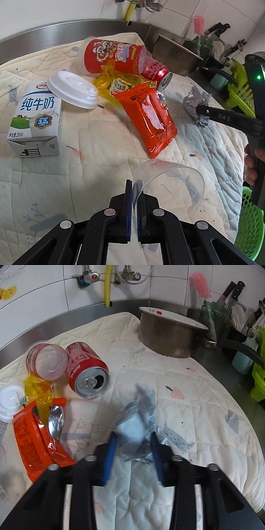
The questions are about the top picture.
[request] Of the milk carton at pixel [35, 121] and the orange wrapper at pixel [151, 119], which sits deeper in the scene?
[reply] orange wrapper
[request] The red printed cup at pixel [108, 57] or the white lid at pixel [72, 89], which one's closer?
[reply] white lid
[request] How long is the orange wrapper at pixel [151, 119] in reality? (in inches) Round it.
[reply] 4
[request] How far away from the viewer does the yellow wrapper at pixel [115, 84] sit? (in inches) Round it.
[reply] 8
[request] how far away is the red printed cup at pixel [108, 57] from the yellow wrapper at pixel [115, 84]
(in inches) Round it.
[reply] 2
